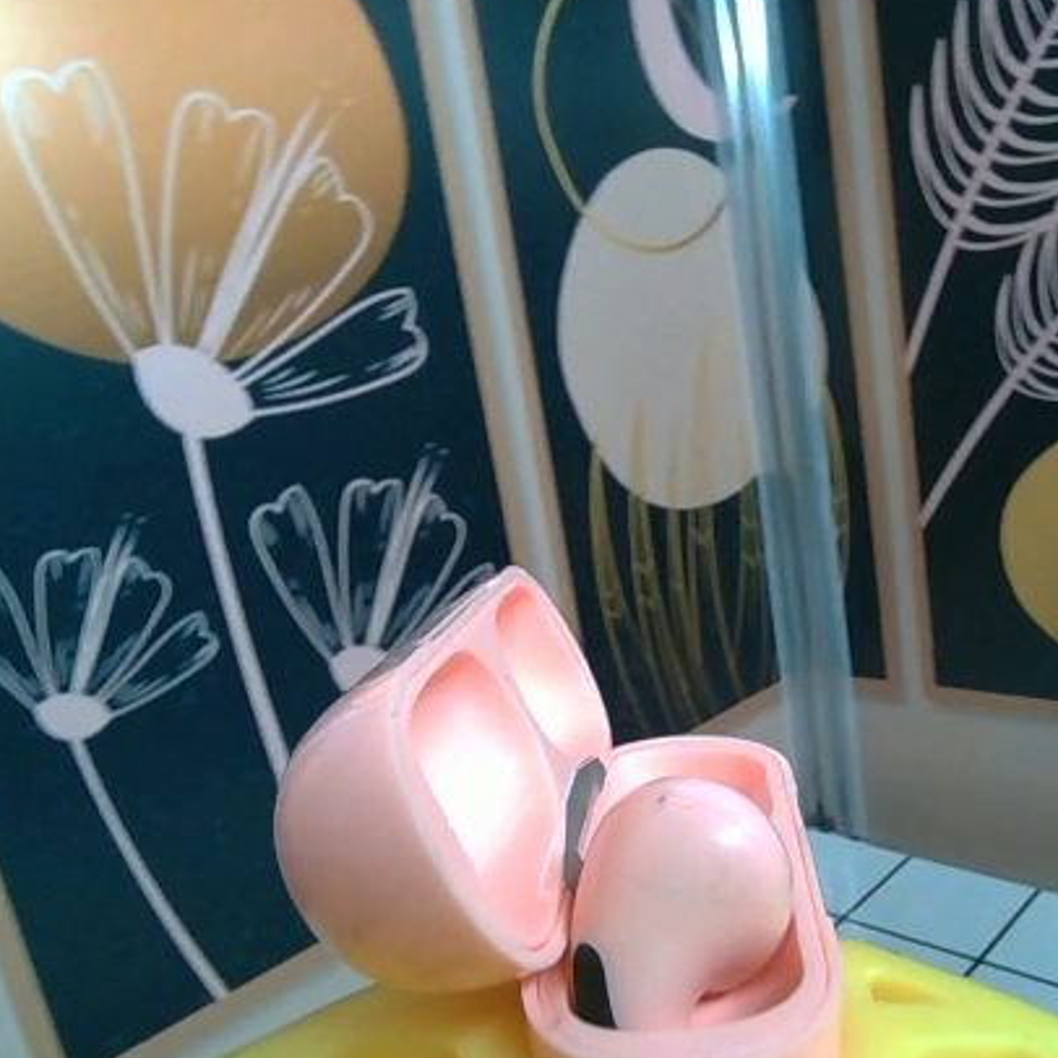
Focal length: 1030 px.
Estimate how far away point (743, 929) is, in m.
0.07
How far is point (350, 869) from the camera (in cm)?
6.0
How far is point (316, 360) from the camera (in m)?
0.54
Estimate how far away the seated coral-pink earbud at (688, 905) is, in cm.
6.7
